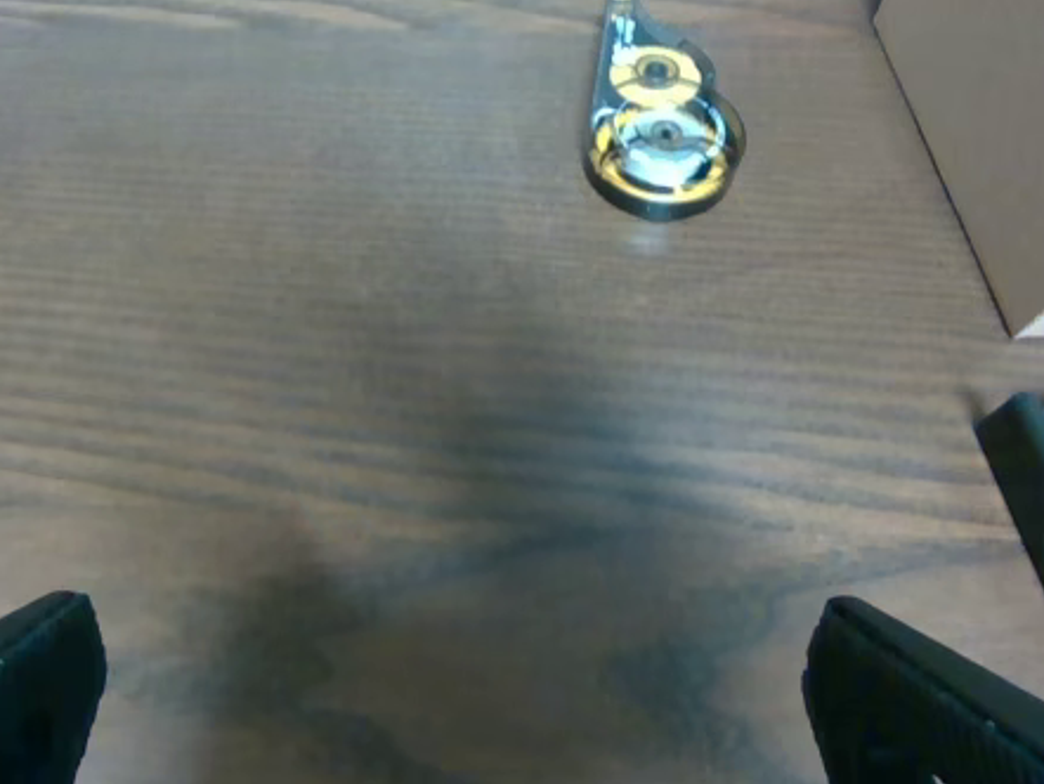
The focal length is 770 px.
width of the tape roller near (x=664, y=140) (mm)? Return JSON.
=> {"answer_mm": 44}
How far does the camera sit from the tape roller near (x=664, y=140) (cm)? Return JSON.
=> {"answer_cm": 22.9}
